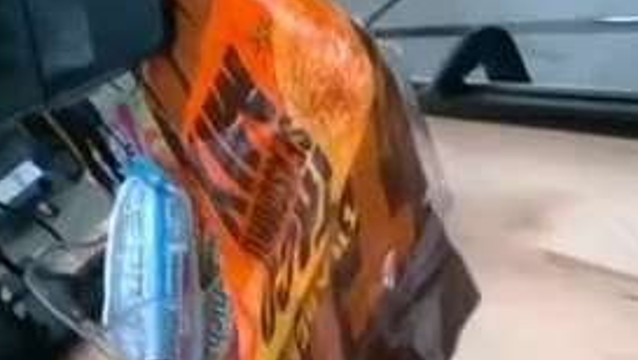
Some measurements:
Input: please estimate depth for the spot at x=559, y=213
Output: 45.1 cm
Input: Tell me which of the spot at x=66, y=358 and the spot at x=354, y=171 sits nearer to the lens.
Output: the spot at x=354, y=171
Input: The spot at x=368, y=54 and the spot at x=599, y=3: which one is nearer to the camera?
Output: the spot at x=368, y=54
